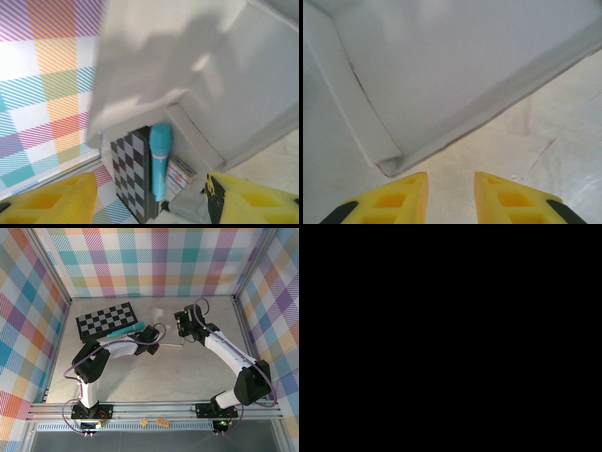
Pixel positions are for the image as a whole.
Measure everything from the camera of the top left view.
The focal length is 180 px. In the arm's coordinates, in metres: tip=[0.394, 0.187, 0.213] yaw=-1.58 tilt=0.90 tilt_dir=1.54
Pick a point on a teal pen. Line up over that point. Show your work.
Teal pen: at (160, 154)
Spot straight below the gripper: (289, 95)
Error right in the picture ≈ -0.171 m
Error up in the picture ≈ -0.167 m
Picture right, in the arm's axes = (cos(yaw), sin(yaw)) = (cos(-1.58), sin(-1.58)) = (-0.009, -1.000)
Picture up, in the arm's axes = (-sin(yaw), cos(yaw)) = (1.000, -0.009)
Move = error right · picture right + error up · picture up = -0.171 · (-0.009, -1.000) + (-0.167) · (1.000, -0.009) = (-0.165, 0.173) m
New position = tip + move = (0.394, 0.187) + (-0.165, 0.173) = (0.229, 0.360) m
Length of the move = √((-0.165)² + 0.173²) = 0.239 m
Lined up to begin with (within 0.02 m)? 0.239 ≥ 0.02, so no
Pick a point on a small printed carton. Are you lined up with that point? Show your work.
Small printed carton: at (181, 171)
Spot straight below the gripper: (289, 95)
Error right in the picture ≈ -0.128 m
Error up in the picture ≈ -0.193 m
Picture right, in the arm's axes = (cos(yaw), sin(yaw)) = (cos(-1.58), sin(-1.58)) = (-0.009, -1.000)
Picture up, in the arm's axes = (-sin(yaw), cos(yaw)) = (1.000, -0.009)
Move = error right · picture right + error up · picture up = -0.128 · (-0.009, -1.000) + (-0.193) · (1.000, -0.009) = (-0.192, 0.130) m
New position = tip + move = (0.394, 0.187) + (-0.192, 0.130) = (0.202, 0.317) m
Length of the move = √((-0.192)² + 0.130²) = 0.232 m
Lined up (within 0.02 m)? 0.232 ≥ 0.02, so no
